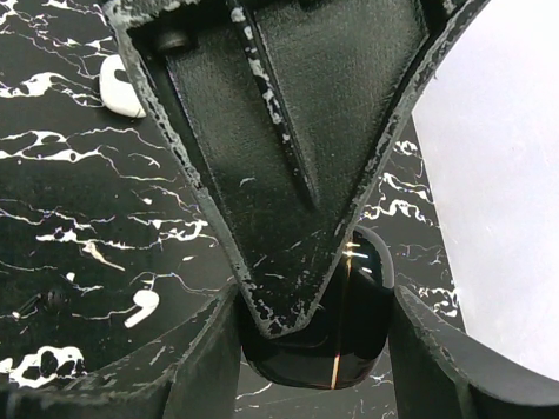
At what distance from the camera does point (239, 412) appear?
38.3 cm
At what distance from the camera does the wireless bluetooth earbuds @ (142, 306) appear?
36.9 cm
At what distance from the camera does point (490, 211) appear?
61.4 cm
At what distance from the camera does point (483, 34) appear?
65.0 cm
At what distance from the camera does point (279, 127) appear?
10.1 cm
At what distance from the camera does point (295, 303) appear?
11.5 cm
